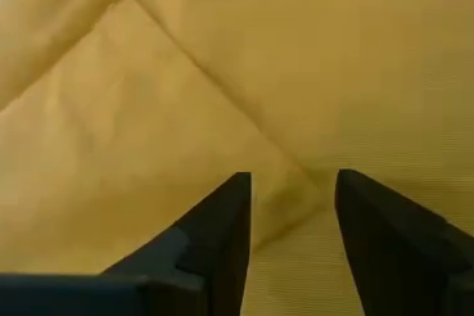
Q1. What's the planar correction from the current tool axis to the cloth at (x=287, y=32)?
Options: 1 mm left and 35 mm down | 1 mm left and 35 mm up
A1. 1 mm left and 35 mm up

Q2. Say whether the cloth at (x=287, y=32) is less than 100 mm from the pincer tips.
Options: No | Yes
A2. Yes

